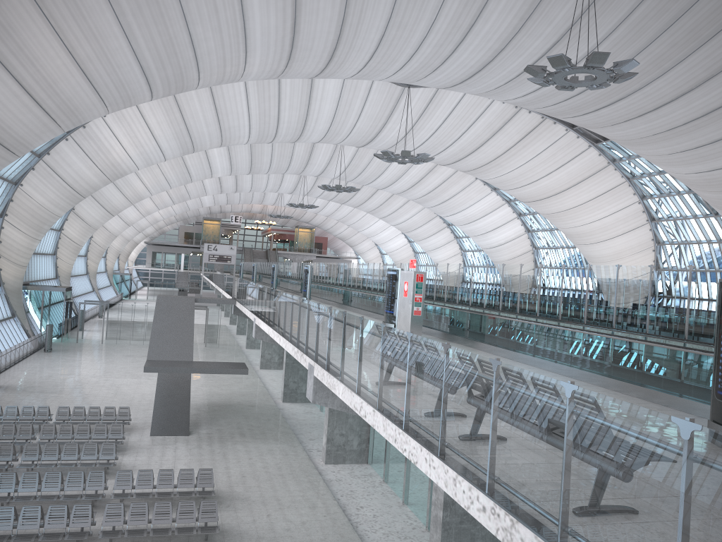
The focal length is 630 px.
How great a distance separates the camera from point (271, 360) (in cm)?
4126

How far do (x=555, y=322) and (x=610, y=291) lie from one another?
1751 mm

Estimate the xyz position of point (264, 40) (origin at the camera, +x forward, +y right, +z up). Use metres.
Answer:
(25.99, -4.03, 9.57)

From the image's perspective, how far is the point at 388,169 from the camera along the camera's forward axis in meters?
64.4

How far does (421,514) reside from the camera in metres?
17.3

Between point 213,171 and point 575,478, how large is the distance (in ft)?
202

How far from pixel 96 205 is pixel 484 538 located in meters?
54.2

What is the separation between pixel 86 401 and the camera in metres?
28.4

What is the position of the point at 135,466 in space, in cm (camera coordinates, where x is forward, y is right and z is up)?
(2000, -721, -624)

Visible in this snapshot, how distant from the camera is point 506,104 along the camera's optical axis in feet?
142

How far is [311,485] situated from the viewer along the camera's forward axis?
19.3 metres

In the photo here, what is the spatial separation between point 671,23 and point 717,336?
80.4 ft

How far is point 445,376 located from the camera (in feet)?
19.0

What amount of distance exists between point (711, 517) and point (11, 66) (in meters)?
25.1

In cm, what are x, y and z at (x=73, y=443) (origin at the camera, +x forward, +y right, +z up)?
(1906, -876, -526)

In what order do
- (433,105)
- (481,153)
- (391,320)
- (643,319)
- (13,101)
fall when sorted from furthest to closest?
(481,153)
(433,105)
(13,101)
(391,320)
(643,319)

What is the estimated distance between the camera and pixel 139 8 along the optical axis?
2227 centimetres

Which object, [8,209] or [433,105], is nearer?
[8,209]

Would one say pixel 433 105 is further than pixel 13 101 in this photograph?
Yes

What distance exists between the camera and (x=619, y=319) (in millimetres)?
12805

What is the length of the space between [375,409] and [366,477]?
45.8ft

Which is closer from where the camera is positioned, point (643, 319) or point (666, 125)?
point (643, 319)

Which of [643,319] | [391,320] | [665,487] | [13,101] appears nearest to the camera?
[665,487]
